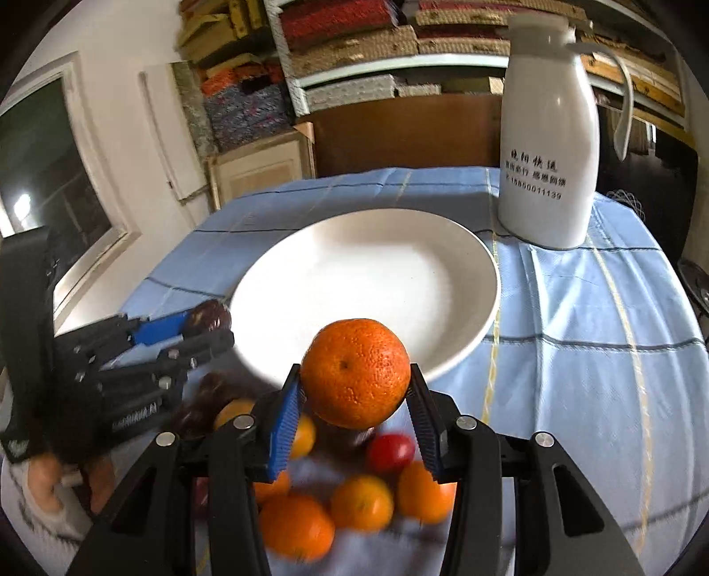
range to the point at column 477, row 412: 0.17 metres
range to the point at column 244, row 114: 1.10 metres
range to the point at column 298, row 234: 0.33 metres
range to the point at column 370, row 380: 0.09 metres
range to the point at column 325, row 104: 0.97 metres
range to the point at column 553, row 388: 0.16 metres
